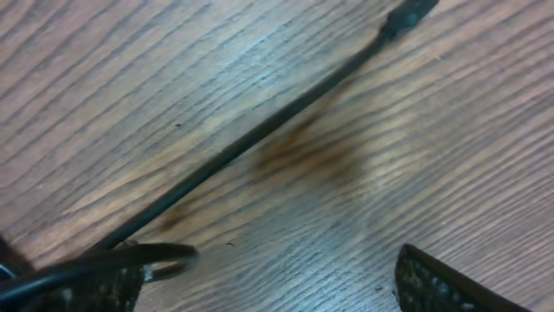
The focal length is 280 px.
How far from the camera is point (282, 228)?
0.139m

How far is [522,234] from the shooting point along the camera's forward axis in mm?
139

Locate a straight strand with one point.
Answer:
(260,130)

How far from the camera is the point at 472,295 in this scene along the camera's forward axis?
0.062 meters

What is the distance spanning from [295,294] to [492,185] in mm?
111

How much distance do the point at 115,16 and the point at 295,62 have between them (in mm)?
85

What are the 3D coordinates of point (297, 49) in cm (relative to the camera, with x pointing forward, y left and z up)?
(12.8, -1.0, 4.8)

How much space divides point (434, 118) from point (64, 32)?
0.177m

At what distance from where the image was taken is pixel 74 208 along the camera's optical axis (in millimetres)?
138

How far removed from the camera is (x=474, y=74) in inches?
5.08

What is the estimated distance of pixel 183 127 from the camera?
0.436 feet

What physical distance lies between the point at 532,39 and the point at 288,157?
4.85 inches

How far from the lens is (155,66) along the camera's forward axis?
130 millimetres

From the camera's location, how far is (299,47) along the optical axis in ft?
0.420

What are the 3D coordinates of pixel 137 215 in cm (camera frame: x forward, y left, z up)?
(13.8, 6.8, -3.0)
